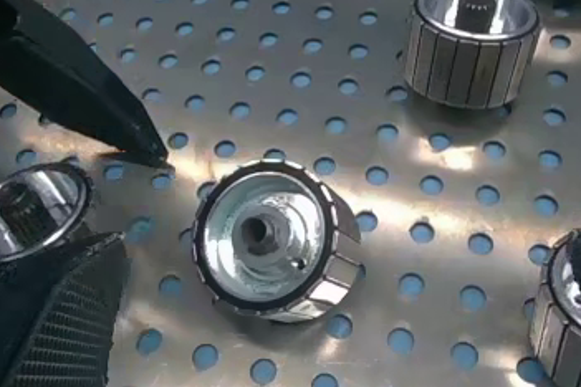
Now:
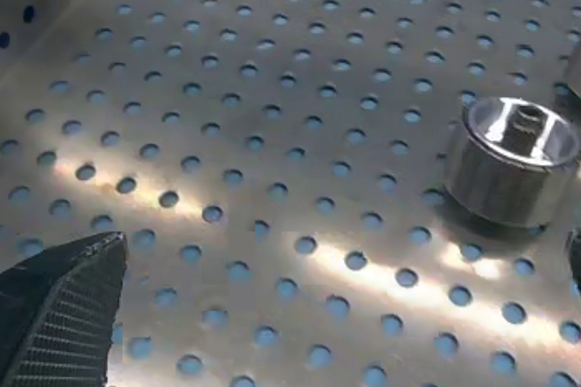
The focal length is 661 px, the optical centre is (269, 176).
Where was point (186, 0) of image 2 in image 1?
out of view
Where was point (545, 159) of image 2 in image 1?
[500, 33]
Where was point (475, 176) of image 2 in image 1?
[433, 64]
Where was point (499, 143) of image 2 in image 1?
[452, 24]
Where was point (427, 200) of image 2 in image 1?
[391, 98]
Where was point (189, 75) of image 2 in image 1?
[141, 10]
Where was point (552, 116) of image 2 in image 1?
out of view
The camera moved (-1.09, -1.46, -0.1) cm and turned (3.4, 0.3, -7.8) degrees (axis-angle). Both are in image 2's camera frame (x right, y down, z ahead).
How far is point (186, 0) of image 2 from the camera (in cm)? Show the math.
In image 1: out of view, so can't triangulate
Depth ≈ 27.3 cm
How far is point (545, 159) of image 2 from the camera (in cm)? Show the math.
In image 1: (500, 33)
Lens distortion: small
Without the rotation = (500, 33) rotated by (-3.4, -0.3, 7.8) degrees = (508, 106)
Shift in y = 106 - 159 = -53 px
Pixels from centre = 106 - 176 = -70 px
Depth = (focal length × move down - pixels from centre × move ahead) / shift = (661 × (-1.46) - (-70) × (-0.1)) / (-53) = (-965.06 - 7) / (-53) = -972.06 / (-53) = 18.3 cm
